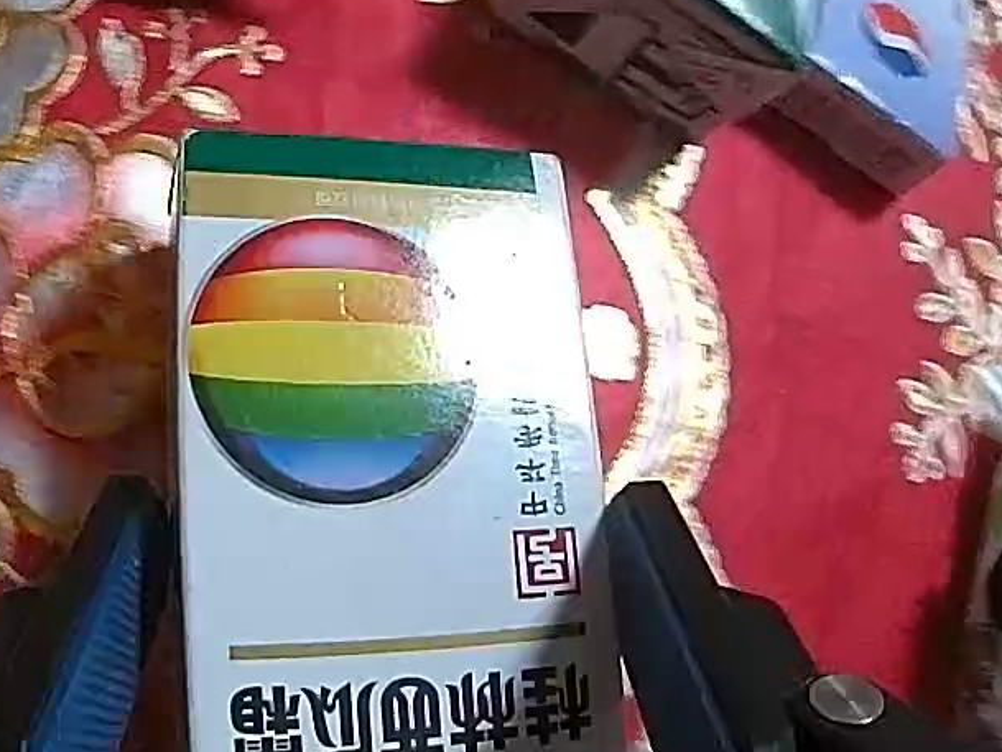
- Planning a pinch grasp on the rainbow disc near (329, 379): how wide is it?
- 3.0 cm
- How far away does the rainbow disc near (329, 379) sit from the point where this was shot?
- 11.2 cm
